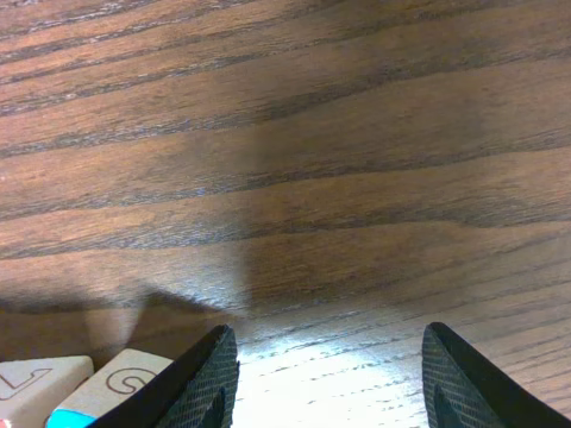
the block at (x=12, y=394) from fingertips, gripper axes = 76mm to the left; 8mm down; 6mm back.
